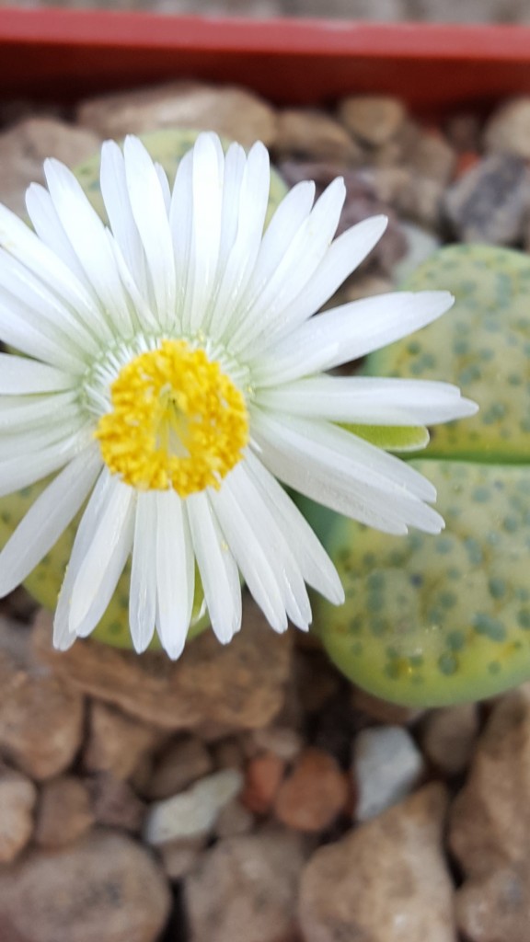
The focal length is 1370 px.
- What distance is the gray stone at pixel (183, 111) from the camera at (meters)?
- Looks like 0.140 meters.
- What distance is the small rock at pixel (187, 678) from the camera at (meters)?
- Looks like 0.121 meters.
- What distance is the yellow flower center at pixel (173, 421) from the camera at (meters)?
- Looks like 0.090 meters.
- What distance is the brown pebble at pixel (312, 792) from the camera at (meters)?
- Looks like 0.129 meters.
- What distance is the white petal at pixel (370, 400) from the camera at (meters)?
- Looks like 0.091 meters.
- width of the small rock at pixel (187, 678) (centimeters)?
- Around 0.8 centimeters, I'd say.
